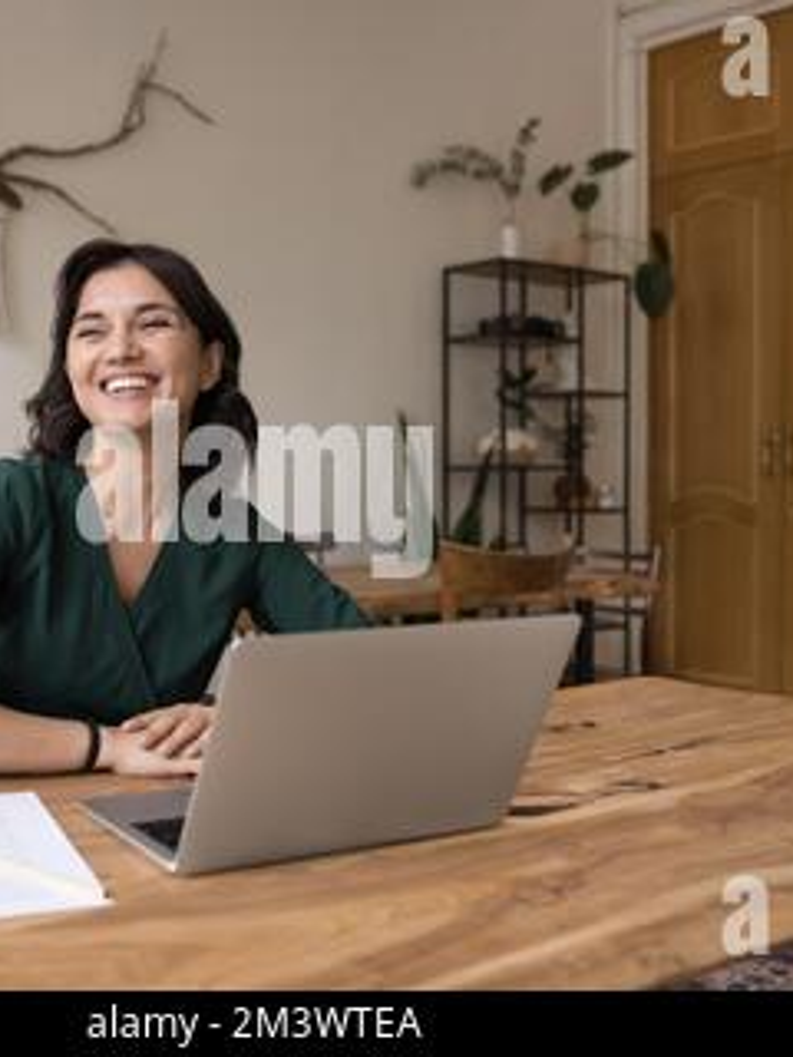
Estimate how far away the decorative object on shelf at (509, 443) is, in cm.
424.2
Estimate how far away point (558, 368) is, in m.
4.609
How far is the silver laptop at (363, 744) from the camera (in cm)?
86.2
